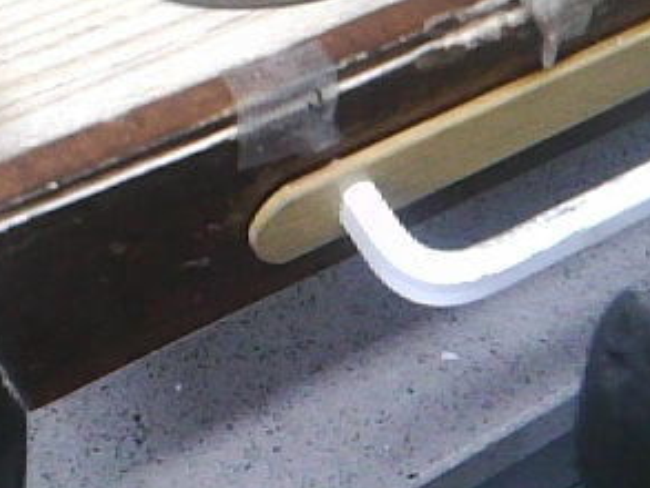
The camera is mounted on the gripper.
Please tell me the depth of the spot at pixel x=327, y=143 as seen from the camera. A rough figure will do.
The distance from the camera to the spot at pixel x=327, y=143 is 21 centimetres.
What's the camera depth reading for the open drawer at x=129, y=242? A rough figure will do.
The open drawer at x=129, y=242 has a depth from the camera of 20 centimetres.
If I'm looking through this camera, how far away is the spot at pixel x=23, y=103? A rough figure will do.
Seen from the camera, the spot at pixel x=23, y=103 lies at a depth of 28 centimetres.
Say the depth of the spot at pixel x=249, y=72. A rough figure will do.
Looking through the camera, the spot at pixel x=249, y=72 is about 19 centimetres away.
